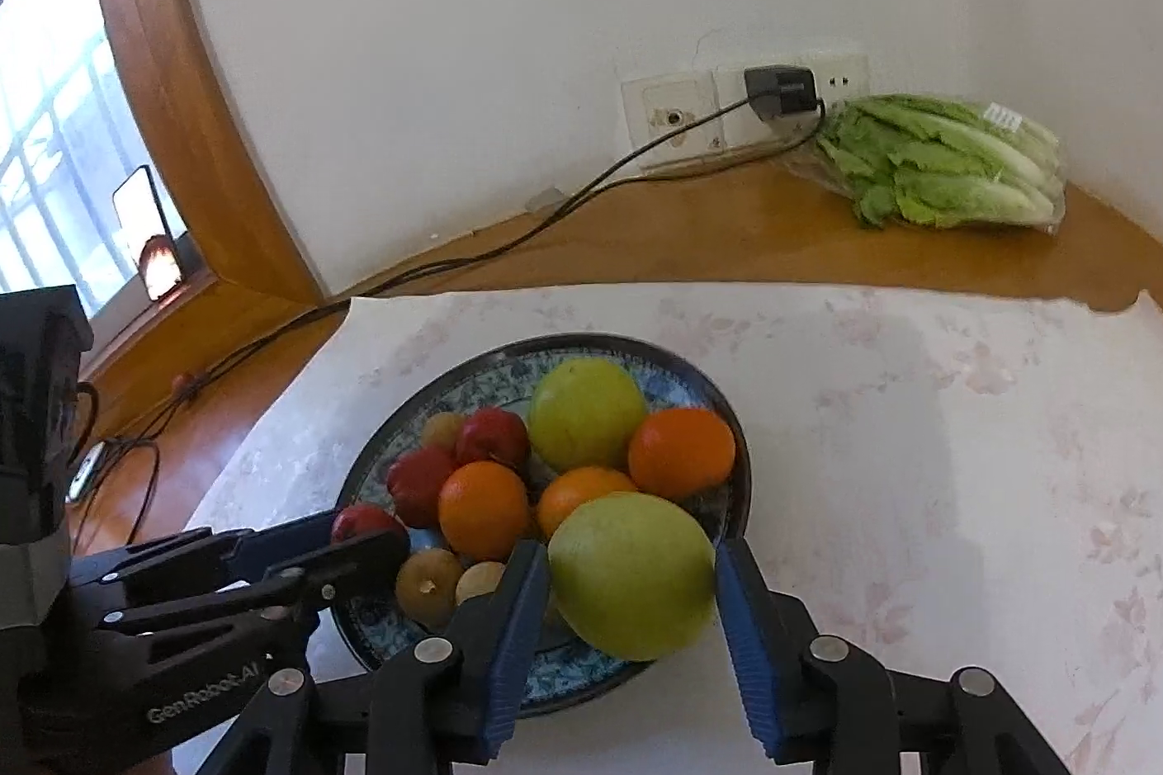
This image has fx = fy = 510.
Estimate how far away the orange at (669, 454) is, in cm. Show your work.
Real span ≈ 3.5 cm
Edge pixels: (628, 454), (735, 454)
Apparent span = 735 − 628 = 107 px
Distance from the camera = focal length × real span / apparent span = 510 × 3.5 / 107 = 16.7 cm
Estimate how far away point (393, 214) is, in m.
0.406
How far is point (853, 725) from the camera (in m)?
0.060
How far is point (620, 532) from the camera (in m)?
0.124
